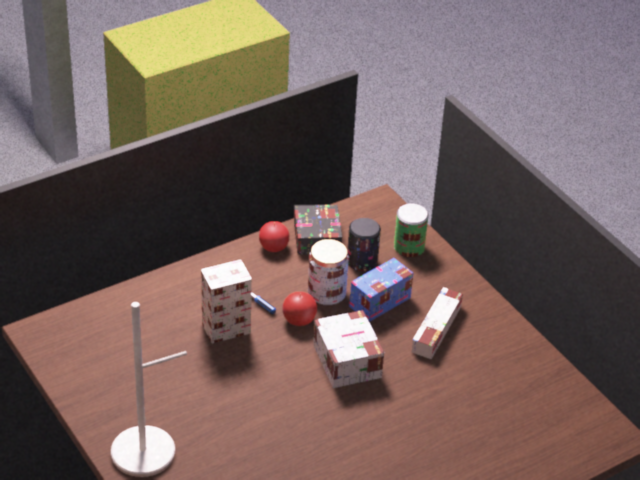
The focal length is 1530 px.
[request] Say the depth of the box located at (437, 323). Answer in m. Just the number.
[reply] 3.41
[request] I want the one farther from the camera, point (562, 113) or point (415, 420).
[reply] point (562, 113)
[request] What is the distance between the camera and the can located at (363, 244)? Answer in m. Just the number.
[reply] 3.53
[request] please estimate depth for point (206, 240)
Answer in m. Just the number.
[reply] 3.87
[request] Work out how far point (367, 350) is from the camera's viewpoint. Answer in m. Just the number.
[reply] 3.29
[request] In this image, is point (496, 358) over 8 meters away from the camera?
[reply] Nope.
